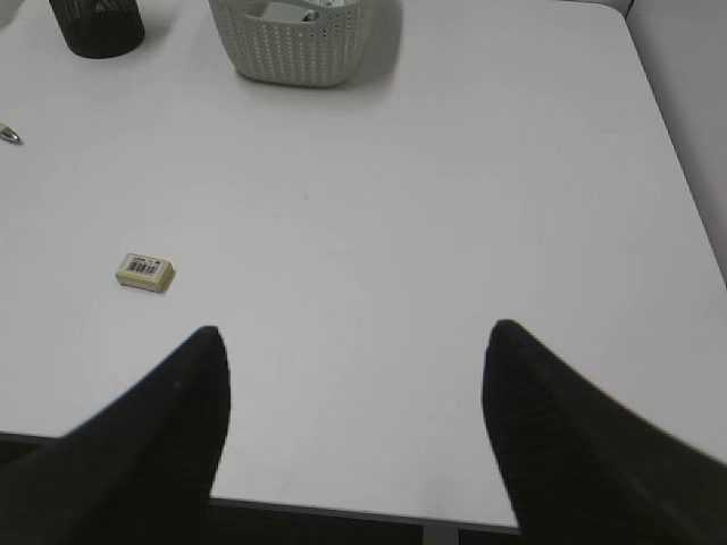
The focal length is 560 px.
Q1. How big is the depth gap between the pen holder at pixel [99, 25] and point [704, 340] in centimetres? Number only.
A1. 15.5

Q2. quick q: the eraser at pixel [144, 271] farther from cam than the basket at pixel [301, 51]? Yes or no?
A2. No.

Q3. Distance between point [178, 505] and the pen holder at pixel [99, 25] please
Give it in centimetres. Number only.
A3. 56.4

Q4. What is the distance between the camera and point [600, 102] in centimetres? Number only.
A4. 53.7

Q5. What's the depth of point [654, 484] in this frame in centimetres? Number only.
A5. 6.5

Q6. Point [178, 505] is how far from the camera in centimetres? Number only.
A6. 9.0

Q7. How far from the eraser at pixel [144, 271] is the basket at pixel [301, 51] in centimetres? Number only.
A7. 24.1

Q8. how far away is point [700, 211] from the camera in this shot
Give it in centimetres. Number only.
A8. 47.2

